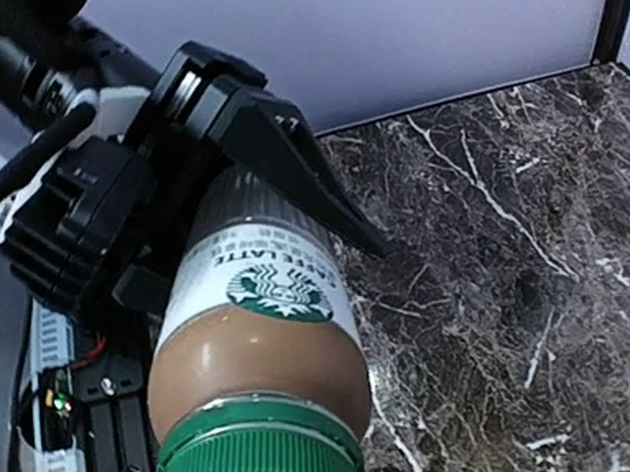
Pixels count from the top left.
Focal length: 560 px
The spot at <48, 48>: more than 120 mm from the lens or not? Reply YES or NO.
YES
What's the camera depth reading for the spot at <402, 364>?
497 mm
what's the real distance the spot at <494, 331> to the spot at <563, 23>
472 mm
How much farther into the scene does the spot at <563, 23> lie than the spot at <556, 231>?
142 mm
